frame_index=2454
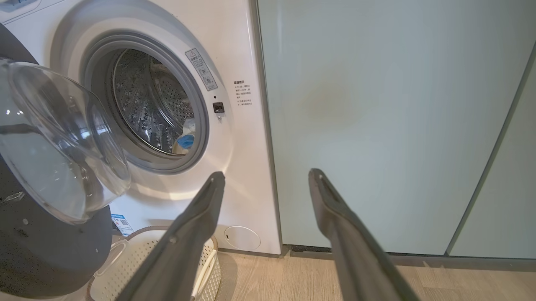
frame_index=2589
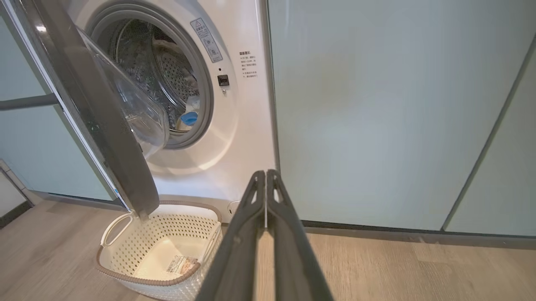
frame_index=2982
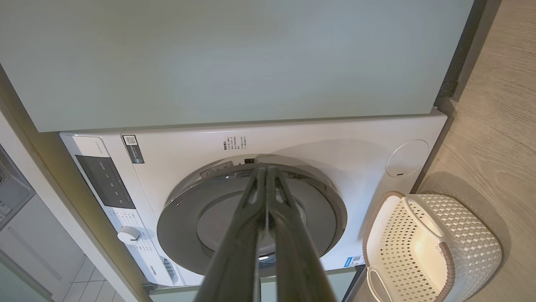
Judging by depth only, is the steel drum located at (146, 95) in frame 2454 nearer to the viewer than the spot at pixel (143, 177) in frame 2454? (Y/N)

N

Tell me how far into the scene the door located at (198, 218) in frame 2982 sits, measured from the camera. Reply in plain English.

The range from the camera to the door located at (198, 218) in frame 2982 is 0.530 m.

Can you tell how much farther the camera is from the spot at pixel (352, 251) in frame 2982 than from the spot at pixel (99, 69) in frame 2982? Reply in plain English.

Relative to the camera, the spot at pixel (352, 251) in frame 2982 is deeper than the spot at pixel (99, 69) in frame 2982 by 0.400 m.

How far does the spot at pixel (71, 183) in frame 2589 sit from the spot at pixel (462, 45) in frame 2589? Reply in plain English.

As the crow flies, the spot at pixel (462, 45) in frame 2589 to the spot at pixel (71, 183) in frame 2589 is 1.167 m.

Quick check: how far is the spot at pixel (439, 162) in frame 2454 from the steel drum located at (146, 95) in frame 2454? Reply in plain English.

Taking depth into account, the spot at pixel (439, 162) in frame 2454 and the steel drum located at (146, 95) in frame 2454 are 0.858 m apart.

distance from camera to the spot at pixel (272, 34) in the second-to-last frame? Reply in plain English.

From the lens, the spot at pixel (272, 34) in the second-to-last frame is about 0.339 m away.

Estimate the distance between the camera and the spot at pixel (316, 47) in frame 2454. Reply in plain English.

From the lens, the spot at pixel (316, 47) in frame 2454 is about 0.319 m away.

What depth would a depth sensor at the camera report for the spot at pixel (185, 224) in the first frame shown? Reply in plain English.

The distance from the camera to the spot at pixel (185, 224) in the first frame shown is 0.072 m.

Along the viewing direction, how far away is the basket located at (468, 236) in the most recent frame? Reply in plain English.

The estimated depth of the basket located at (468, 236) in the most recent frame from the camera is 0.386 m.

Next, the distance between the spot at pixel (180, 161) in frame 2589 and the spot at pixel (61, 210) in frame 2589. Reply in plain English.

The vector from the spot at pixel (180, 161) in frame 2589 to the spot at pixel (61, 210) in frame 2589 has a length of 0.786 m.

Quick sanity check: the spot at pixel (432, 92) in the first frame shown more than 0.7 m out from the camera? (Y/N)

N

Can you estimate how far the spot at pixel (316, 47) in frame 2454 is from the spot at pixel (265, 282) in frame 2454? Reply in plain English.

Straight-line distance, the spot at pixel (265, 282) in frame 2454 to the spot at pixel (316, 47) in frame 2454: 0.585 m.

